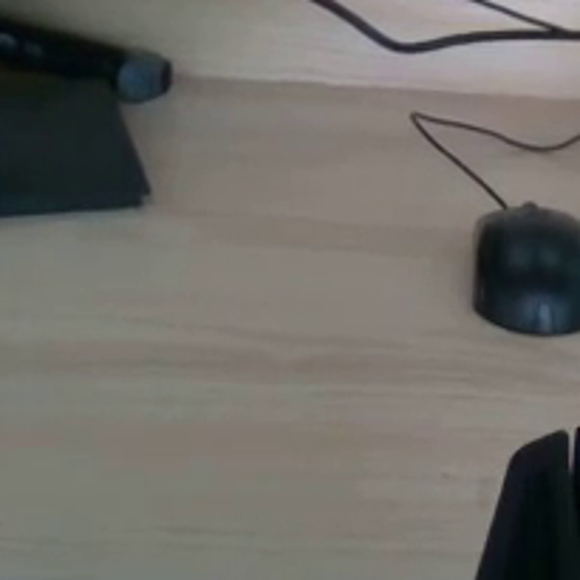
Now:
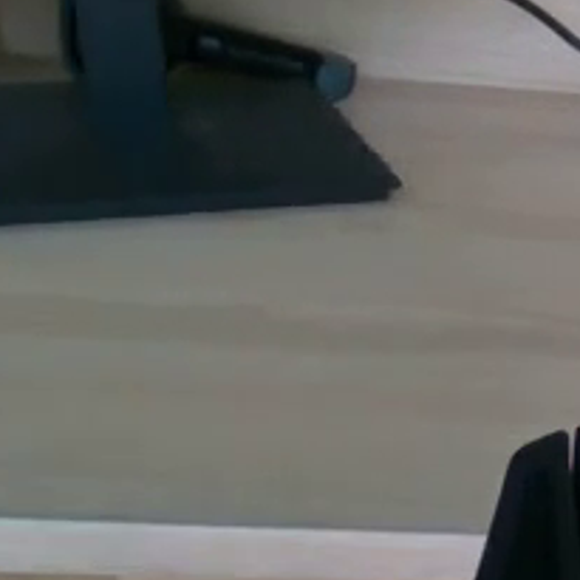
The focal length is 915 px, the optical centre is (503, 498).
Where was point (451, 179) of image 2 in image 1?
[226, 184]
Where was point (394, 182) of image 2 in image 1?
[145, 187]
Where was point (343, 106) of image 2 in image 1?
[150, 105]
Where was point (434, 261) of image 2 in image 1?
[155, 274]
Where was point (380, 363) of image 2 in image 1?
[22, 390]
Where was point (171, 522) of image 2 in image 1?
out of view
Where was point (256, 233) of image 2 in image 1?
out of view
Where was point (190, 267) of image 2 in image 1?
out of view
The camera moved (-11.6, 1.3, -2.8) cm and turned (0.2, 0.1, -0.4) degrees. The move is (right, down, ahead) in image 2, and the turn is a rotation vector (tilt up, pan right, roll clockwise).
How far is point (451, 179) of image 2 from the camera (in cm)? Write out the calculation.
Match in image 1: (226, 184)
Lens distortion: small
With the camera's turn undone = (226, 184) rotated by (-0.2, -0.1, 0.4) degrees = (227, 185)
Disparity in x = 227 − 451 = -224 px
Pixels from centre = 227 − 503 = -276 px
Depth = (focal length × move right − pixels from centre × move ahead) ÷ disparity = (915 × (-11.6) − (-276) × (-2.8)) ÷ (-224) = (-10614 − 772.8) ÷ (-224) = -11386.8 ÷ (-224) = 50.8 cm
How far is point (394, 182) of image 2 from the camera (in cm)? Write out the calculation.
Match in image 1: (145, 187)
Lens distortion: small
With the camera's turn undone = (145, 187) rotated by (-0.2, -0.1, 0.4) degrees = (146, 188)
Disparity in x = 146 − 394 = -248 px
Pixels from centre = 146 − 503 = -357 px
Depth = (focal length × move right − pixels from centre × move ahead) ÷ disparity = (915 × (-11.6) − (-357) × (-2.8)) ÷ (-248) = (-10614 − 999.6) ÷ (-248) = -11613.6 ÷ (-248) = 46.8 cm
